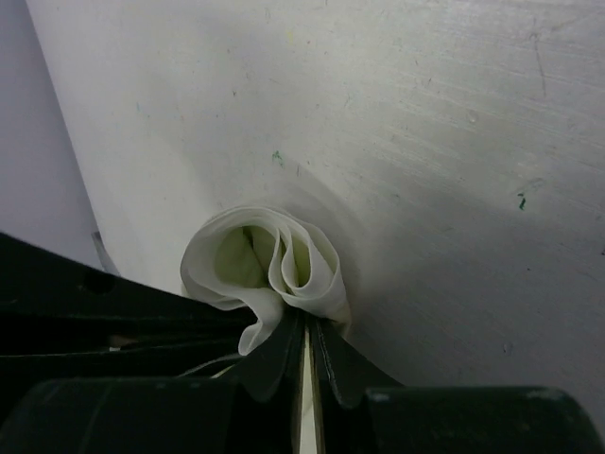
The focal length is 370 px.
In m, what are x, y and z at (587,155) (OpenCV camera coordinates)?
(0.049, -0.014, 0.065)

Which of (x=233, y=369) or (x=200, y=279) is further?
(x=200, y=279)

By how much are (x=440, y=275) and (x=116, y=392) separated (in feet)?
0.28

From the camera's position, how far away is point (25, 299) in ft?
0.31

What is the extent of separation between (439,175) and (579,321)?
43 mm

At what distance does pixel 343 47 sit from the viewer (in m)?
0.10

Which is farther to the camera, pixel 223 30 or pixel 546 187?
pixel 223 30

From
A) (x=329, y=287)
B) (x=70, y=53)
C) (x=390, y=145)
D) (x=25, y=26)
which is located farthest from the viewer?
(x=25, y=26)

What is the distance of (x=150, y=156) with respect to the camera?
0.26m

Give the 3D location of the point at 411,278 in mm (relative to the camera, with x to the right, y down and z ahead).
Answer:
(30, 13, 109)

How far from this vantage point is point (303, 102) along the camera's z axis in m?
0.12

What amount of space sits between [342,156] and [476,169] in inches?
1.65

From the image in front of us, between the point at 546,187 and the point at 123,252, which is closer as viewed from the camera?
the point at 546,187

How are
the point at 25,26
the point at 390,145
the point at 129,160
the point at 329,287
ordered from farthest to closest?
1. the point at 25,26
2. the point at 129,160
3. the point at 329,287
4. the point at 390,145

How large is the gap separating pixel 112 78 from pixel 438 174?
26.9 centimetres

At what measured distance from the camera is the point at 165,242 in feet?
1.03

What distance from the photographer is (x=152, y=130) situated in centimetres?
23.9

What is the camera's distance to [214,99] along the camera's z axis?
0.16m

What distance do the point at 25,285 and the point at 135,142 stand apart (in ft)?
0.69

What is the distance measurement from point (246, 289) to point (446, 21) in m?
0.11

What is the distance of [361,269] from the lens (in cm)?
12.5

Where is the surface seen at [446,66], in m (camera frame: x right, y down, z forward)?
(0.029, -0.036, 0.079)

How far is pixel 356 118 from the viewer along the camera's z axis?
10.3cm
